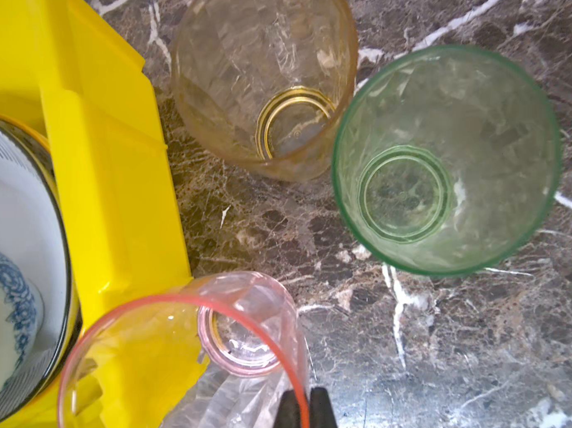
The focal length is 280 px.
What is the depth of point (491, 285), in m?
0.19
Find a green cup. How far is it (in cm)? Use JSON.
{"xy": [451, 189], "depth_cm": 18.9}
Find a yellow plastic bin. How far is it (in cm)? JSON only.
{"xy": [54, 83], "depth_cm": 13.0}
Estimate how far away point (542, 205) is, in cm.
10.4
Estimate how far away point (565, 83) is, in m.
0.18
